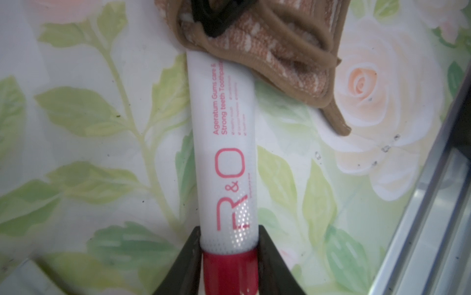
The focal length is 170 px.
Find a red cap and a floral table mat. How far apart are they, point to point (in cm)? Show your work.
Red cap: pixel (229, 271), depth ≈ 7.7 cm
Floral table mat: pixel (76, 128), depth ≈ 9.4 cm
Difference across the image ≈ 10.9 cm
Depth difference = 9.4 - 7.7 = 1.7 cm
Straight-line distance = √(difference across the image² + depth difference²) = √(10.9² + 1.7²) = 11.0 cm
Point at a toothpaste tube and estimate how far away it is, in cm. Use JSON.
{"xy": [223, 143], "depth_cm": 8.7}
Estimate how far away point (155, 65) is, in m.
0.105
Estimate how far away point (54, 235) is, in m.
0.086
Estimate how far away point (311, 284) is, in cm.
10.8
